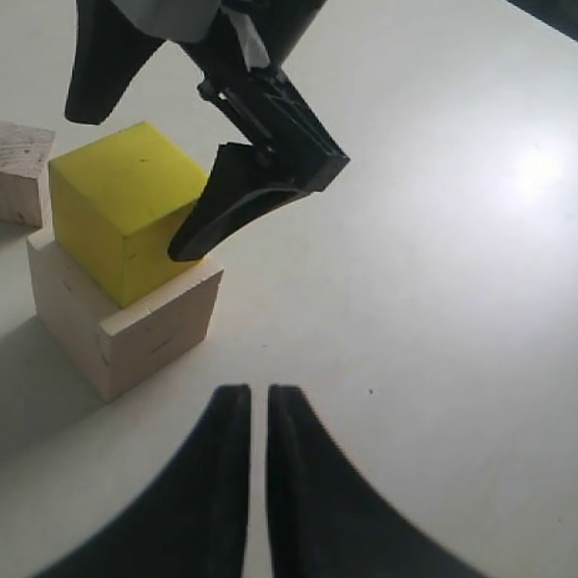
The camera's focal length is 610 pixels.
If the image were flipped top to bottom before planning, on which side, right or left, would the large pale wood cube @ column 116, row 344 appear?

left

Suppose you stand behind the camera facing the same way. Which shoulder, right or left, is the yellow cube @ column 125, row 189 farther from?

right

